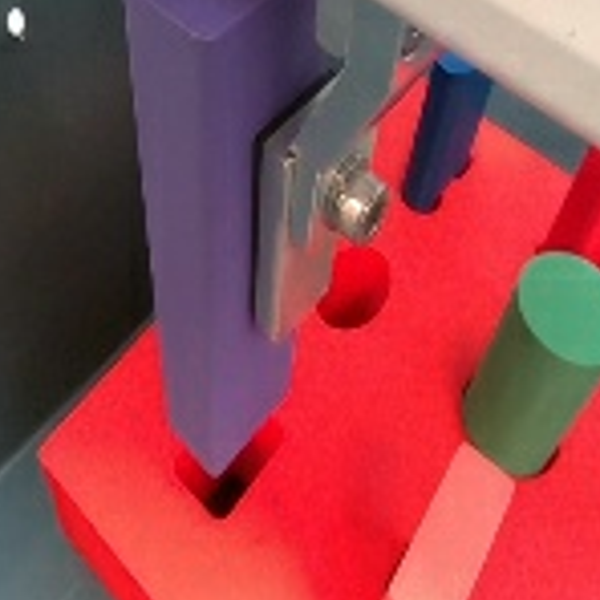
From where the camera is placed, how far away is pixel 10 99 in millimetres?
220

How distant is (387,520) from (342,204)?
0.380 feet

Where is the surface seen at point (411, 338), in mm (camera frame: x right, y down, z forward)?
(42, 11, 249)

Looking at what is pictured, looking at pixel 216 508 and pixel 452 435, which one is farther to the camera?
pixel 216 508

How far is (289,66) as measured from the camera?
117 millimetres

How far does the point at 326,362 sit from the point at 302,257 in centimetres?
10.5

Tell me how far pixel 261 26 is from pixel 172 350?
0.225 feet

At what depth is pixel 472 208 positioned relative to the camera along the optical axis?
288 mm

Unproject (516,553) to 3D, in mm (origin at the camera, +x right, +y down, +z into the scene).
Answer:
(70, 62, 211)

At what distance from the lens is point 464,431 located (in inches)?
9.10

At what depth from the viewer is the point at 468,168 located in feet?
0.984

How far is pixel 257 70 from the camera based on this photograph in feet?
0.363

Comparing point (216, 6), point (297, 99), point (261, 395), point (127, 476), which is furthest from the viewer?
point (127, 476)

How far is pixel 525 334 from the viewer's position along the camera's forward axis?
19.4 centimetres

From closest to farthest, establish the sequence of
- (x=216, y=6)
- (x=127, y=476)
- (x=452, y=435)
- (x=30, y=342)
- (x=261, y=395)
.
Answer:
(x=216, y=6) → (x=261, y=395) → (x=127, y=476) → (x=452, y=435) → (x=30, y=342)

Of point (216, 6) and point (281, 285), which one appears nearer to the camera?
point (216, 6)

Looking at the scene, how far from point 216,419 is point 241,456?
0.308ft

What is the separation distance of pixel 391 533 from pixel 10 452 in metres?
0.159

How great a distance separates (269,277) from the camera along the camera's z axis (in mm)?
135

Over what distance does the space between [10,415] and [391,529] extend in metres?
0.157

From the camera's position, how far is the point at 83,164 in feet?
0.827

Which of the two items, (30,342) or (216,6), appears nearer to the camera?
(216,6)

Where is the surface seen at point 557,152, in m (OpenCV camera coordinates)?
(0.129, -0.055, 0.344)
